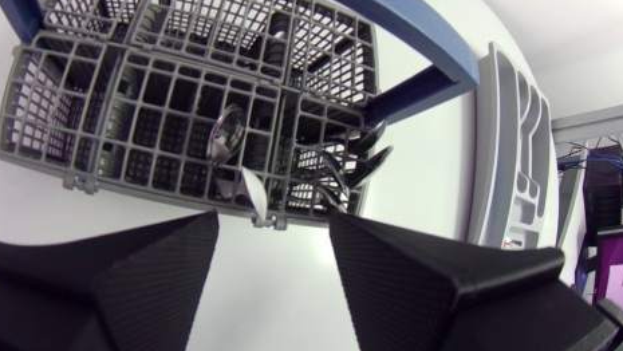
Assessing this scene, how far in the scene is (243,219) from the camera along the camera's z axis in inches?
10.69

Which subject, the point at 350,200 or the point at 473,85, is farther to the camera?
the point at 350,200

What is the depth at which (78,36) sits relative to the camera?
0.366 feet

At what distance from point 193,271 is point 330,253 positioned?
0.783ft

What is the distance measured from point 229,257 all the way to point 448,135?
0.336 m

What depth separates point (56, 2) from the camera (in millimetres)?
105

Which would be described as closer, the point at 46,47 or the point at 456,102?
the point at 46,47

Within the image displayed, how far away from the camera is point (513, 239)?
49.8 cm

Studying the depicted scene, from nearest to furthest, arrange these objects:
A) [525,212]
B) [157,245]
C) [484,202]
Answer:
[157,245] → [484,202] → [525,212]

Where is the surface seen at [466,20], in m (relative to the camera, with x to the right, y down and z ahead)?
(0.311, -0.285, 0.476)

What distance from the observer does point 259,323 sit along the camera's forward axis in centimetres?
27.4

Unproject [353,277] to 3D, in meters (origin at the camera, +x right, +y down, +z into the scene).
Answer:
(0.014, 0.034, 0.095)

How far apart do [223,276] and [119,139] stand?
17.4cm

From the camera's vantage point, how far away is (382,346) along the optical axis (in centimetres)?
7.2

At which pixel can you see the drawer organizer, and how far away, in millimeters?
(508, 153), 442 millimeters

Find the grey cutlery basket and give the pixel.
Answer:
(113, 106)

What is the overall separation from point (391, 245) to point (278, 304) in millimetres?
248

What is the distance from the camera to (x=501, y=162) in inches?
17.73

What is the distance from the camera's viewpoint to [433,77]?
130 millimetres
